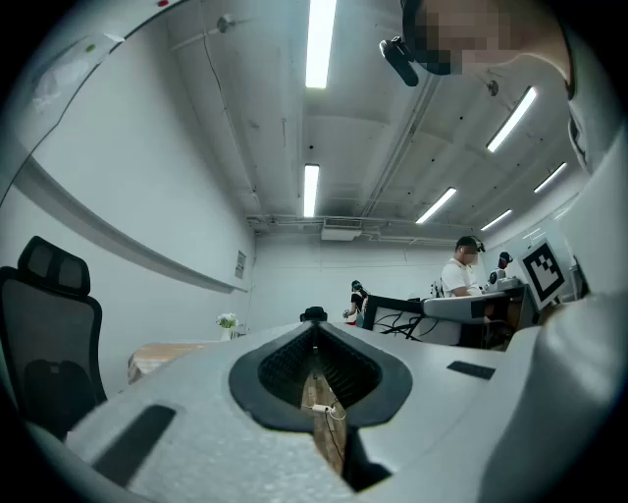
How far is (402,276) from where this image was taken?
3.877 m

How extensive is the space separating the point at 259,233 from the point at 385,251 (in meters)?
3.646

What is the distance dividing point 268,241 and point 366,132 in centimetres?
333.3

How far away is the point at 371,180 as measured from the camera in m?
2.796

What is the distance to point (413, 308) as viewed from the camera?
0.589ft

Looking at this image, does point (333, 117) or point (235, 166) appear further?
point (235, 166)

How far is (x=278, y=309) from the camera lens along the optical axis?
3322 millimetres

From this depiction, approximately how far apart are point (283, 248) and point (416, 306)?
3.854 meters

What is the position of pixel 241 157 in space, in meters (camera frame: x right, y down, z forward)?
(-1.039, -1.308, 1.799)

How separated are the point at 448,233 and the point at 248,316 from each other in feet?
22.463

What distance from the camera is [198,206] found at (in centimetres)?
158.4

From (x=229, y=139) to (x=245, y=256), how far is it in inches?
93.85

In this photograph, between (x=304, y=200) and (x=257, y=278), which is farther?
(x=257, y=278)

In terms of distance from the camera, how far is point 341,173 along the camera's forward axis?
2.654 m

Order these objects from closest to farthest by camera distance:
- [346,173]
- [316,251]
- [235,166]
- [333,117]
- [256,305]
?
[333,117], [235,166], [346,173], [256,305], [316,251]

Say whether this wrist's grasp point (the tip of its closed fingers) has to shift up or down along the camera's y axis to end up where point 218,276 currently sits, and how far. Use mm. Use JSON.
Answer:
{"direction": "down", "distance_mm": 388}

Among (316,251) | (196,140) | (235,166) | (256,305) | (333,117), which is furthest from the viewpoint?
(316,251)

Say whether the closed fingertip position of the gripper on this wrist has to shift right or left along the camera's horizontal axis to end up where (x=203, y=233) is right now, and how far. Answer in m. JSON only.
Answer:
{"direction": "left", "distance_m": 1.510}

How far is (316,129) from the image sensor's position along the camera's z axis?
72.59 inches

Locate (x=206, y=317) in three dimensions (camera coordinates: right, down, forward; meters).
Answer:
(-1.667, 1.069, 1.868)

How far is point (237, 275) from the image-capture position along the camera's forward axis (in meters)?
2.795

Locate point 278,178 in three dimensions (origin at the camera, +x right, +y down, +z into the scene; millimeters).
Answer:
(-678, -1321, 2572)

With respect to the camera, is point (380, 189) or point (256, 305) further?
point (256, 305)

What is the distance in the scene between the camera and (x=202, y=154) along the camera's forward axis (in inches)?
58.48

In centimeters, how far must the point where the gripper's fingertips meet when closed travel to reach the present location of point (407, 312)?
15.2

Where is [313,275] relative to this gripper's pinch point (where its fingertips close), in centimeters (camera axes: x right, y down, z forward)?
(-3.2, 62.6, 359.5)

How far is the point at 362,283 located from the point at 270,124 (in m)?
3.851
